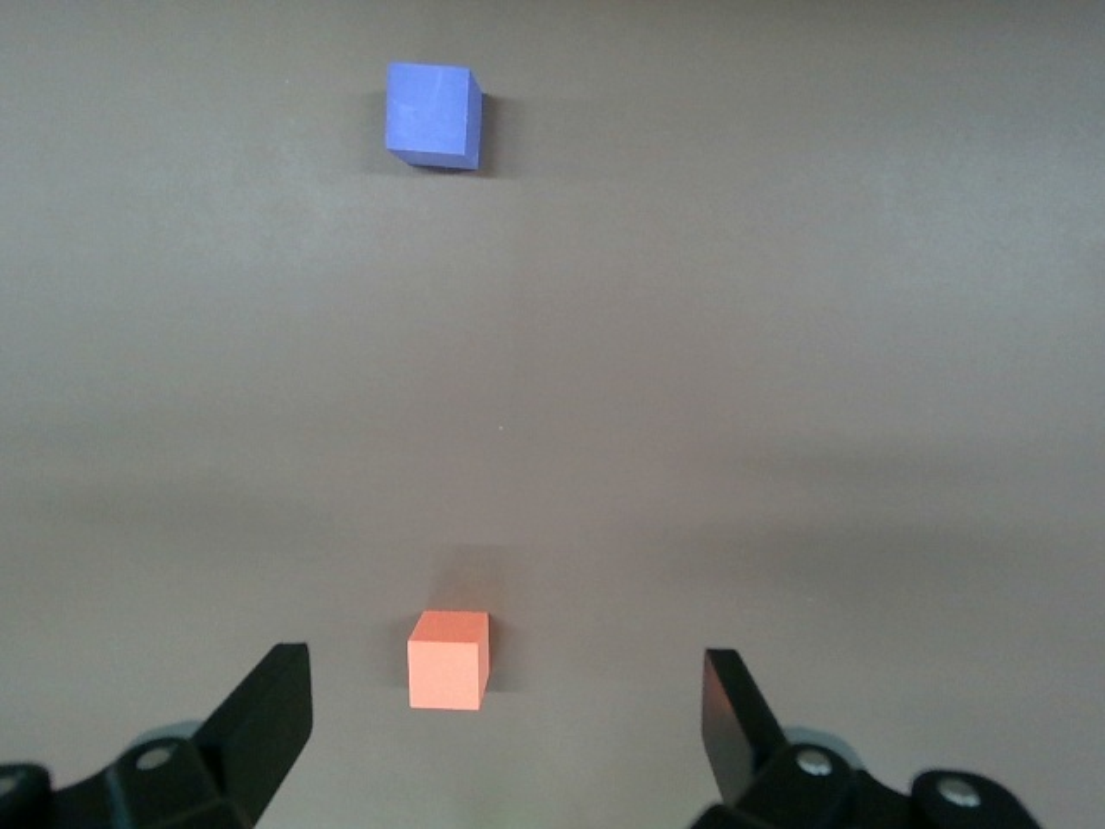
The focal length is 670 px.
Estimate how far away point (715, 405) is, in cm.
57.6
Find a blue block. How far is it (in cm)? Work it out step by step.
Position in the image: (435, 102)
Opposite edges: (430, 165), (436, 67)
Span in pixels = √((436 - 430)² + (165 - 67)²) = 98 px
Real span ≈ 6.8 cm
Depth = focal length × real span / span in pixels = 670 × 6.8 / 98 = 46.5 cm
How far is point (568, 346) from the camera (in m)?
0.57
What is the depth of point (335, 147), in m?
0.55
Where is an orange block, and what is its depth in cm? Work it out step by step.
Position in the image: (451, 639)
Opposite edges: (448, 612), (448, 708)
Span in pixels = 708 - 612 = 96 px
Real span ≈ 8.2 cm
Depth = focal length × real span / span in pixels = 670 × 8.2 / 96 = 57.2 cm
